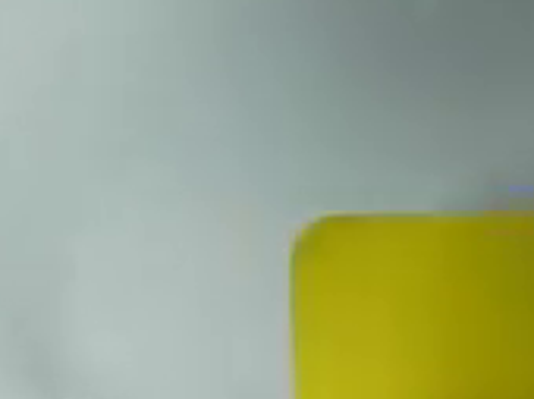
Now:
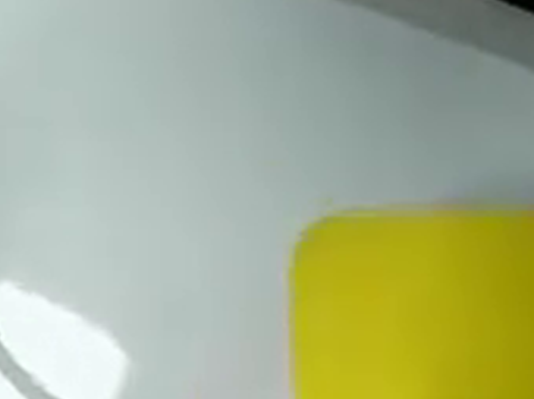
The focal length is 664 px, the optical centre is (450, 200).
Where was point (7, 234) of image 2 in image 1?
[239, 203]
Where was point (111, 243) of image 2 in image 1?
[354, 186]
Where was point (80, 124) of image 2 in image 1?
[294, 92]
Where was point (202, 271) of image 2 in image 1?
[448, 191]
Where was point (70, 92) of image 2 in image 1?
[276, 68]
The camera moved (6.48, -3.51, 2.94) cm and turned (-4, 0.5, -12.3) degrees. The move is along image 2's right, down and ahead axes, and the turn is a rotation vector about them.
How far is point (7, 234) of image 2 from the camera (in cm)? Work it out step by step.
Match in image 1: (239, 203)
Lens distortion: too large to triangulate
Estimated depth ≈ 15.9 cm
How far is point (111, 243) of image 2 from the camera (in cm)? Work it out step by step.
Match in image 1: (354, 186)
Lens distortion: too large to triangulate
Estimated depth ≈ 16.2 cm
